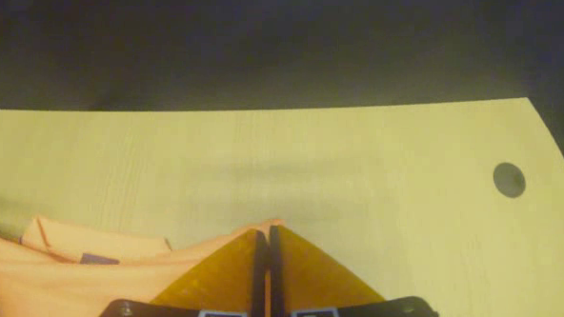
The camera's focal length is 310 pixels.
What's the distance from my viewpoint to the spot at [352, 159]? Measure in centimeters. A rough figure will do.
33 cm.
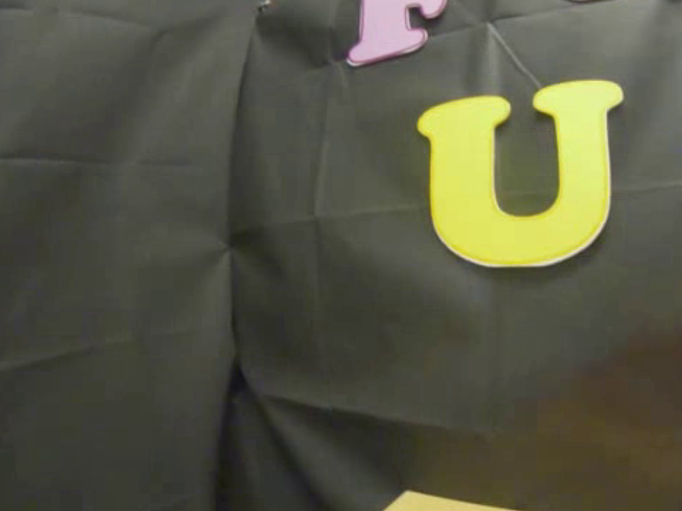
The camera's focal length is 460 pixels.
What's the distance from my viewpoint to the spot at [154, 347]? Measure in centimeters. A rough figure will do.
89 cm.
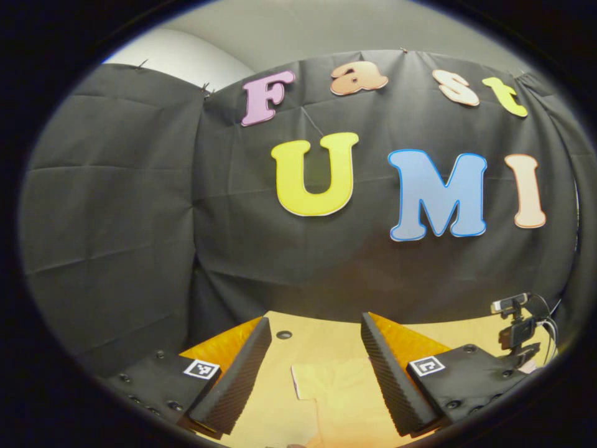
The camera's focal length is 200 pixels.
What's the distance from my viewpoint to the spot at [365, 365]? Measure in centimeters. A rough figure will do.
38 cm.
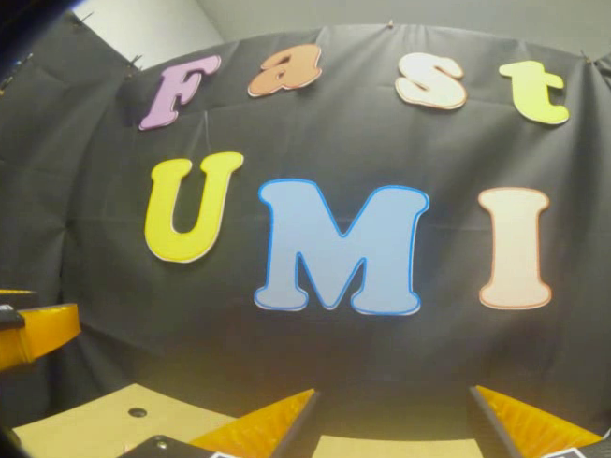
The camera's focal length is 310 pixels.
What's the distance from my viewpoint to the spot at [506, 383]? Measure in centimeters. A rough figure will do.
45 cm.
